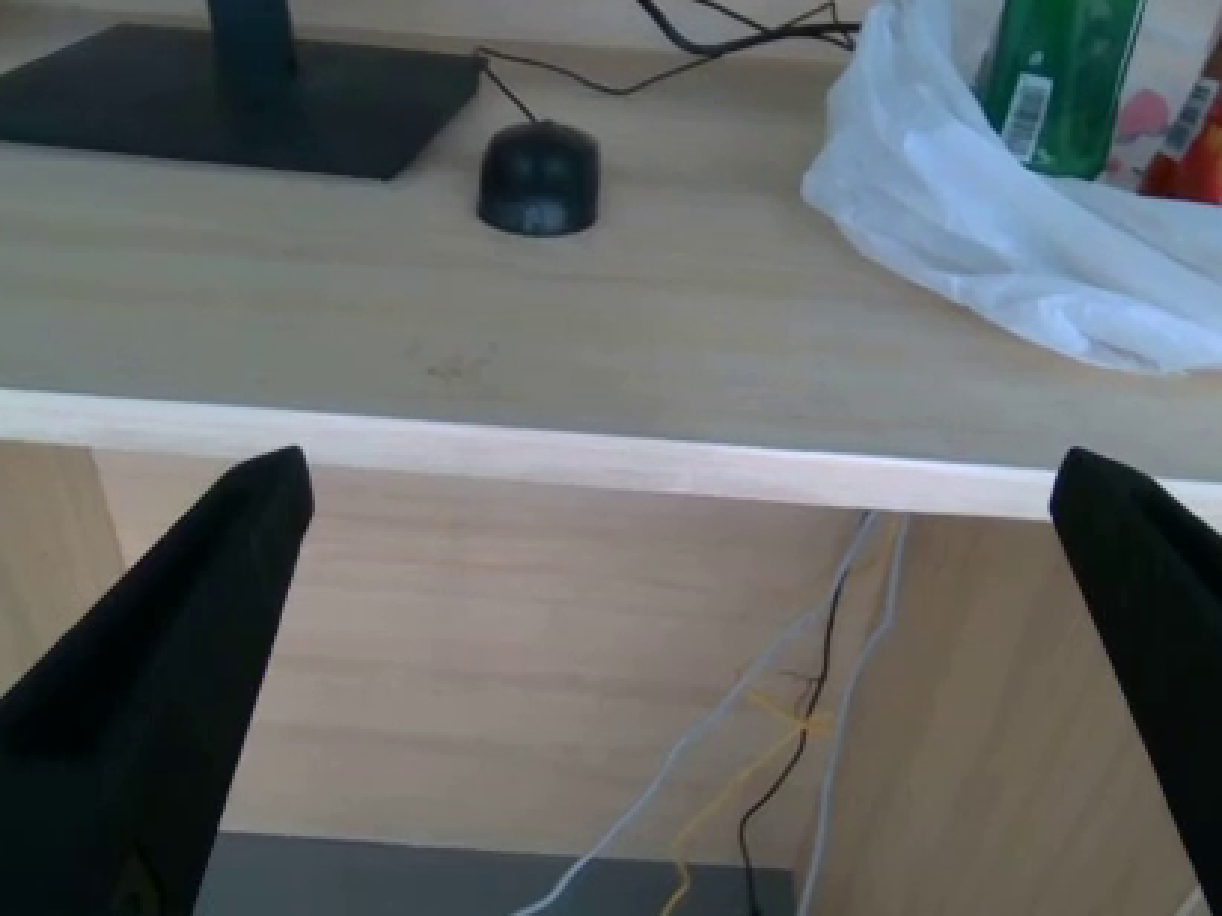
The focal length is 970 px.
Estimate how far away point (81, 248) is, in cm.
35.9
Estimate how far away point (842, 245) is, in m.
0.403
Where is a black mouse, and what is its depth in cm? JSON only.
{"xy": [542, 156], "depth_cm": 39.2}
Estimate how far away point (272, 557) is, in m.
0.117
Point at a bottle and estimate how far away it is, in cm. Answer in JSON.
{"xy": [1051, 81], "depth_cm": 41.0}
